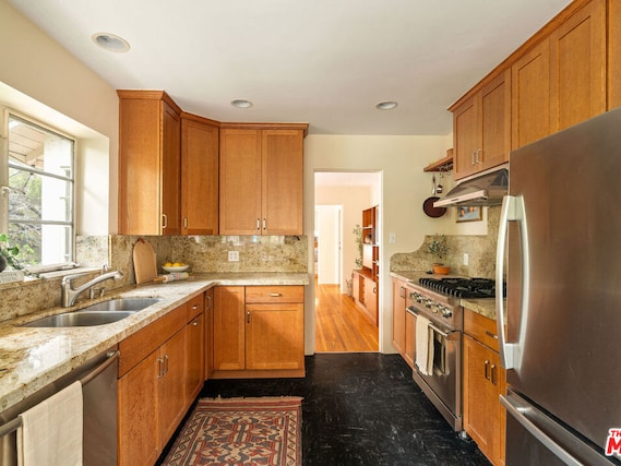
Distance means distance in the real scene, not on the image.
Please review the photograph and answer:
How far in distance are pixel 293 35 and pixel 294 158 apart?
4.48 feet

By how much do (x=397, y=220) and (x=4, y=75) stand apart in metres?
3.13

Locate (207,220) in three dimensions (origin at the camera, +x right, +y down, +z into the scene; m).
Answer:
(-0.98, -0.12, 2.83)

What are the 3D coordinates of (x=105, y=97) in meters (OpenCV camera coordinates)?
(-1.48, -0.97, 2.12)

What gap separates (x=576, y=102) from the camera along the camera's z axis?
1365mm

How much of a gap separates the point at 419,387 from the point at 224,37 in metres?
2.95

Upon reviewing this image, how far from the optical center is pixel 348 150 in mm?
3264

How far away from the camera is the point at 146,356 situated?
1.52 metres

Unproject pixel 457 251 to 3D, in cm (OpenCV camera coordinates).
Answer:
(151, 19, 304)

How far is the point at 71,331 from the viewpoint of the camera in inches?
50.8

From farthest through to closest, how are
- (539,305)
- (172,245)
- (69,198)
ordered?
(172,245) > (69,198) > (539,305)

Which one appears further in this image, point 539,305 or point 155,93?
point 155,93

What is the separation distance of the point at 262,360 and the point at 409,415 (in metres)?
1.27

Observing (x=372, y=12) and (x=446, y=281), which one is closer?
(x=372, y=12)

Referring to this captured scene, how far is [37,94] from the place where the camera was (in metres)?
1.57

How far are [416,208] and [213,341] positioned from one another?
248 cm

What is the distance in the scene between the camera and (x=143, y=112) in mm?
2307

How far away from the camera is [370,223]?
542 centimetres

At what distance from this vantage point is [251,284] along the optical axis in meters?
2.61

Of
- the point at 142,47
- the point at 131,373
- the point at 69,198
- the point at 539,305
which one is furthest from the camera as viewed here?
the point at 69,198

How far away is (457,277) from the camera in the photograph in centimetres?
273

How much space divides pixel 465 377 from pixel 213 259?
2509 millimetres

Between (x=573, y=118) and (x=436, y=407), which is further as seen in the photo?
(x=436, y=407)
